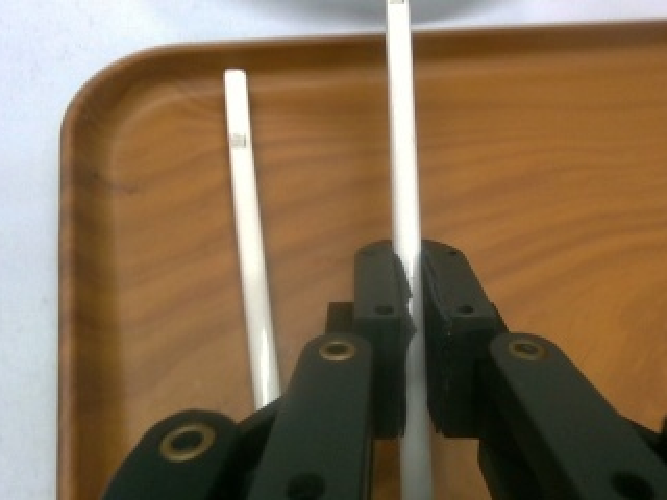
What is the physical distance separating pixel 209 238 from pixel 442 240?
6.6cm

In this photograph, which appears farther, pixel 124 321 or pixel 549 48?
pixel 549 48

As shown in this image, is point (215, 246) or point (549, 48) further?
point (549, 48)

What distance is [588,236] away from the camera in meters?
0.138

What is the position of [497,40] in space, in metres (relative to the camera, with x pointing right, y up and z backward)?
(0.063, 0.080, -0.168)

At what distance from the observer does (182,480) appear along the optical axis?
50 millimetres

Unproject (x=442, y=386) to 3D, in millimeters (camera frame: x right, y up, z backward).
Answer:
(18, -22, -71)

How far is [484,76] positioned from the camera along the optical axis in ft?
0.550

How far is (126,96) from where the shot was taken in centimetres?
13.9

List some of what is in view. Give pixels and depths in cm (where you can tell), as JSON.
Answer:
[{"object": "white chopstick", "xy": [401, 157]}, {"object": "tray", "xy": [597, 188], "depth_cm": 14.9}]

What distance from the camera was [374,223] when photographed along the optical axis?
0.131 m

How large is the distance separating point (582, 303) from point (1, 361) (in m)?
0.150

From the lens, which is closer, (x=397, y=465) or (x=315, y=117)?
(x=397, y=465)

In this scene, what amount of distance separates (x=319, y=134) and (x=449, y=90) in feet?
0.175

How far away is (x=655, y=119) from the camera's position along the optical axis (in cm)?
16.9

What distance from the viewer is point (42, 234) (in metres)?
0.124

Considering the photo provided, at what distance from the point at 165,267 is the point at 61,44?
0.316 ft

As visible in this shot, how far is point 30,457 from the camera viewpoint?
100 millimetres
